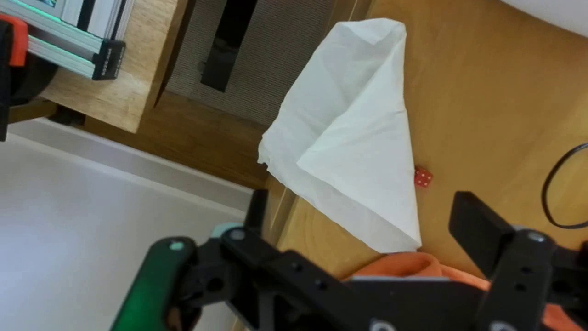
Measure the straight-line distance from the napkin at column 358, row 142 to the small red die at column 423, row 177. In centimetres, please.
=> 7.9 cm
Give me the width of the napkin at column 358, row 142, please. In centimetres, please.
=> 14.4 cm
